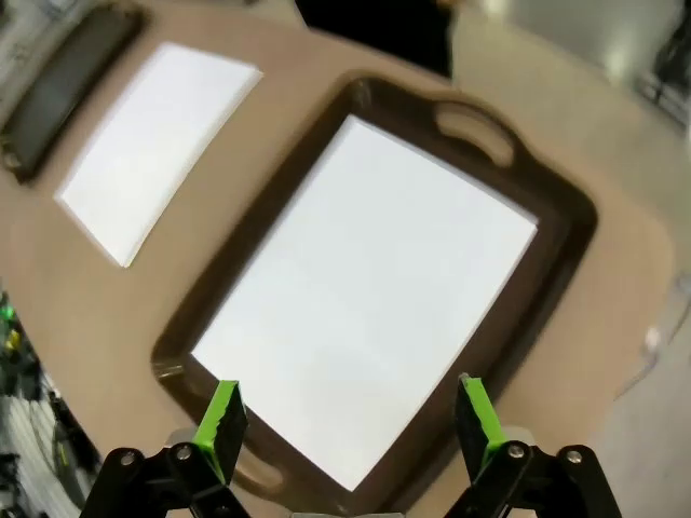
How far does the spot at pixel (x=404, y=91) sit from the sheet at (x=367, y=290)? A rough figure will do.
Estimated: 202 mm.
Camera-to-sheet at (x=367, y=290) range? A rough figure will do.
Looks like 350 mm.
What's the distance to the spot at pixel (x=126, y=482) from the camera position? A rough figure will do.
That's 75 mm.
Which of the spot at pixel (x=584, y=494) and the spot at pixel (x=404, y=91) is the camera farther from?
The spot at pixel (x=404, y=91), it's more distant.
More than 700 mm between the camera and the spot at pixel (x=640, y=229)?
no
Give me the range from the camera to the spot at pixel (x=322, y=437). A rough figure will do.
I'd estimate 331 mm.
